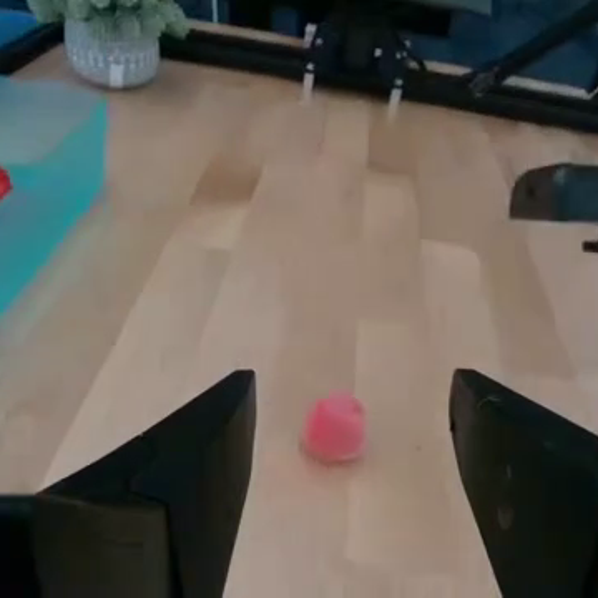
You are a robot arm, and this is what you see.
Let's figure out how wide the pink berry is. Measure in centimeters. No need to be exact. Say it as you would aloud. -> three centimetres
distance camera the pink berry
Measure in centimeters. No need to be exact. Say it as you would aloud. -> twenty-six centimetres
